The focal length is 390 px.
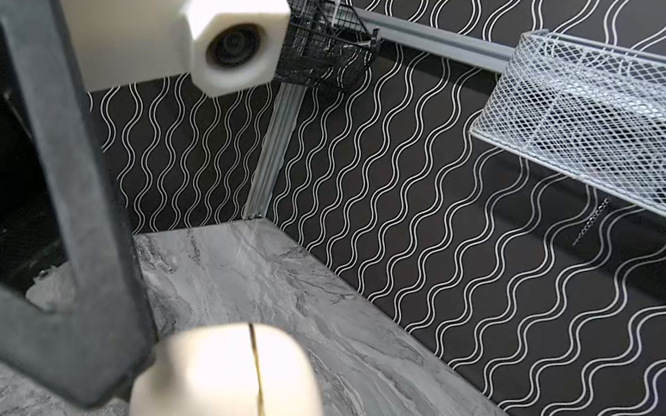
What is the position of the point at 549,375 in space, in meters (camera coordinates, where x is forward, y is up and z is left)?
(0.624, -0.224, -0.289)

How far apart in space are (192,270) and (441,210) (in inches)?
16.30

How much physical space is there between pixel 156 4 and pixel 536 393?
69.0cm

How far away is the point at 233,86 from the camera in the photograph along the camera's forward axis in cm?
13.9

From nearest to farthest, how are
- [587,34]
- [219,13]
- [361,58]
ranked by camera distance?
[219,13], [587,34], [361,58]

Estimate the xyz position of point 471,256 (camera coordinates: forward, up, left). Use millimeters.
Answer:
(680, -75, -202)

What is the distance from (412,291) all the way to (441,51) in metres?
0.358

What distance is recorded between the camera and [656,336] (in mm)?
569

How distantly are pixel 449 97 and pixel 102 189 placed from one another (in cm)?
68.4

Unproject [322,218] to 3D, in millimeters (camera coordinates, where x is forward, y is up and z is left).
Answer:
(830, -22, 29)

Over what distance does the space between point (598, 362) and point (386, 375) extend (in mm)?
263

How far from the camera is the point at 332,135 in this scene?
81.3 centimetres

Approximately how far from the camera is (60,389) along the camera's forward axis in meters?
0.051

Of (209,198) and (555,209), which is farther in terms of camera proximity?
(209,198)

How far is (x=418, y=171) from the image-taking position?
722 millimetres

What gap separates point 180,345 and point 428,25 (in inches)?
27.99

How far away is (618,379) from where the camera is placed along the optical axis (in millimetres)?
586

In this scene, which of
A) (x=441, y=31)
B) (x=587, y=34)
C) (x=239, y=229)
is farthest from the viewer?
(x=239, y=229)

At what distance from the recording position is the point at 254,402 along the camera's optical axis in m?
0.076

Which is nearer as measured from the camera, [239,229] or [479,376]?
[479,376]

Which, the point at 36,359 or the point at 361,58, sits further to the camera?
the point at 361,58

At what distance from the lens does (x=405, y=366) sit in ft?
1.991

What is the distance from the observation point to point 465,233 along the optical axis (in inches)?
26.92
